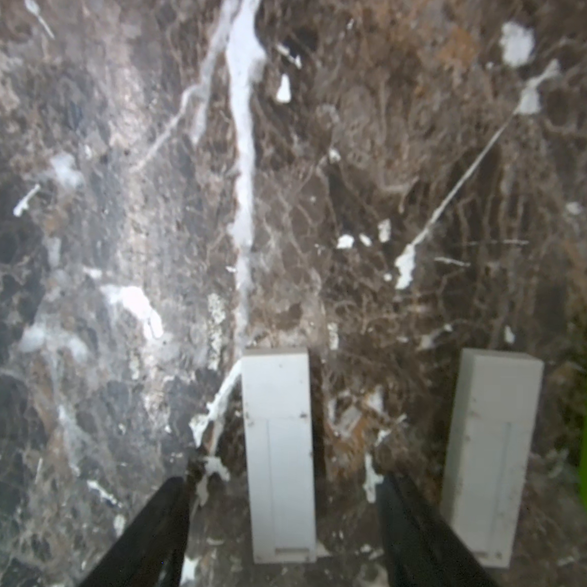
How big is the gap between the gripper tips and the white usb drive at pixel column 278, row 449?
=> 12 millimetres.
